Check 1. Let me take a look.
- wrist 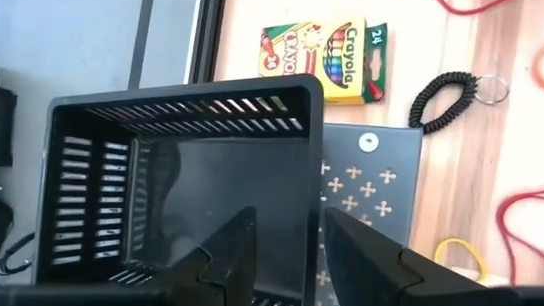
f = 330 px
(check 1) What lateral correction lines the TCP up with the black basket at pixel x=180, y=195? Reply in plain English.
The off-center distance of the black basket at pixel x=180, y=195 from the gripper centerline is 0.064 m to the left.
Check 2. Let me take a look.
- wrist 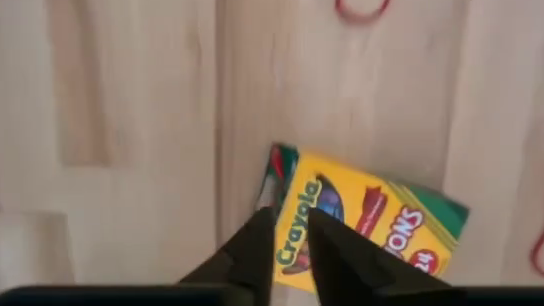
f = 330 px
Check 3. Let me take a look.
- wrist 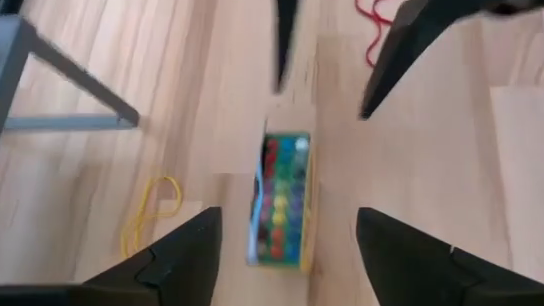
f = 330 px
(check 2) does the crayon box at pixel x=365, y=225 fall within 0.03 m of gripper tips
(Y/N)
N
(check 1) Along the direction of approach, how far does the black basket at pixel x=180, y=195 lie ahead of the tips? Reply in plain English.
Measured along the approach axis, the fingertips are short of the black basket at pixel x=180, y=195 by 0.094 m.
